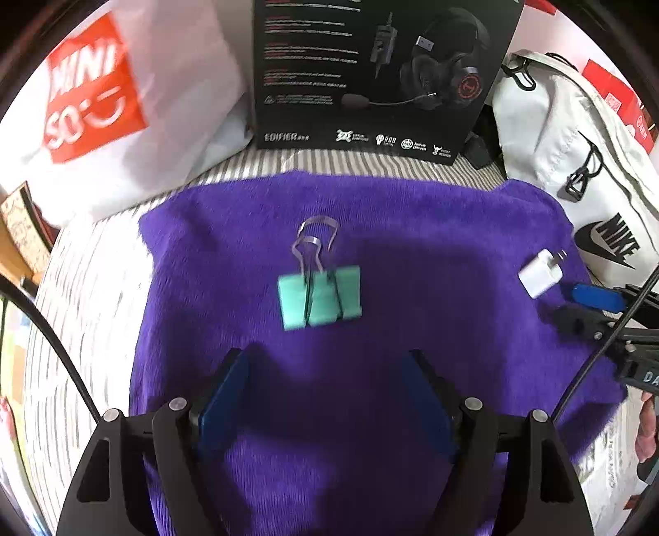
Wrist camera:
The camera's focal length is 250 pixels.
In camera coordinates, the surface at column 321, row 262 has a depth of 0.150 m.
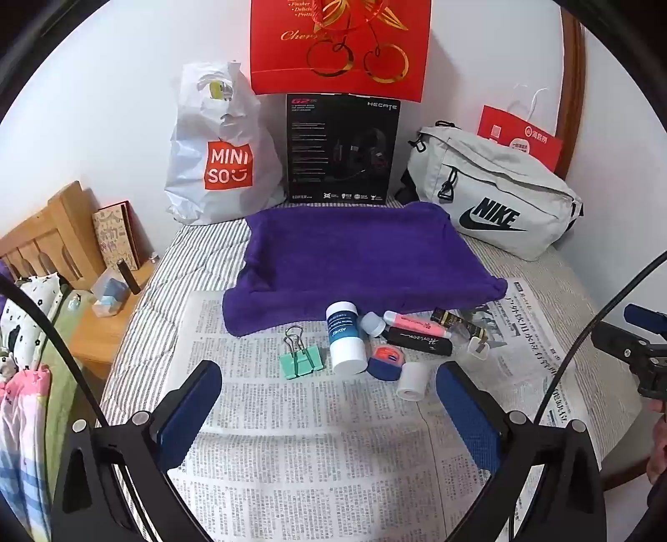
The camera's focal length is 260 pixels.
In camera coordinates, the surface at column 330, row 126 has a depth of 0.401 m.
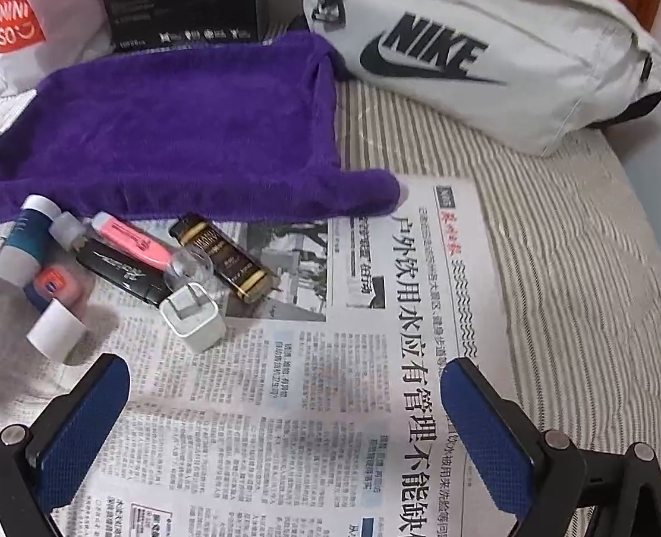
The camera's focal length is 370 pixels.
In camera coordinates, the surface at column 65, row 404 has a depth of 0.069 m.
